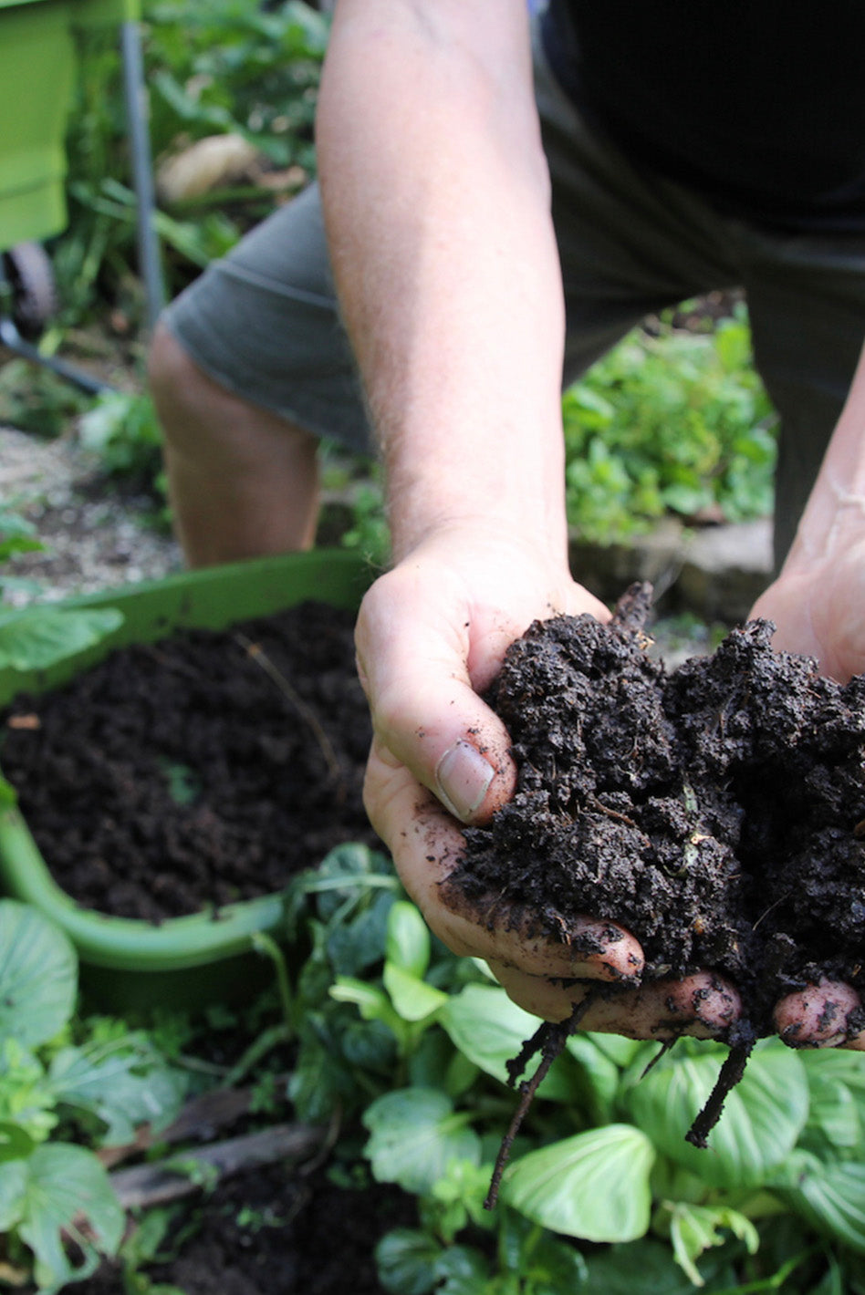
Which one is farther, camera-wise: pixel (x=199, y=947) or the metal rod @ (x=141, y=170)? metal rod @ (x=141, y=170)
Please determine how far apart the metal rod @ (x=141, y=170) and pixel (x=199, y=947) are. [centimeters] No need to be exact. 119
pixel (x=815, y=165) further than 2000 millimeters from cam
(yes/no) No
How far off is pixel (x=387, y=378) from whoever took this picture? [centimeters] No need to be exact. 107
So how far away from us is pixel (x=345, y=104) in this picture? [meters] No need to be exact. 1.12
